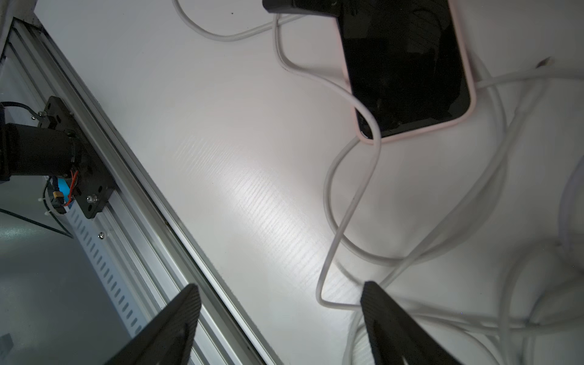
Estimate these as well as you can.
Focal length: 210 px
Estimate how much forward motion is left before the fingertips draw even with the pink-cased phone at column 435, row 127.
=> 8.8 centimeters or so.
To get the tool pointing straight at the pink-cased phone at column 435, row 127, which way do I go and by how much?
=> Correction is 11.0 centimeters to the right and 5.3 centimeters up.
Does the pink phone at column 408, row 69 appear on the left or right relative to the tool tip?
=> Right for the pink phone at column 408, row 69.
Along the approach direction, how far is the pink phone at column 408, row 69 past the fingertips?
=> 11.0 centimeters.
According to the camera on the gripper, do we move up or down to point at the pink phone at column 408, row 69?
=> Shift up.
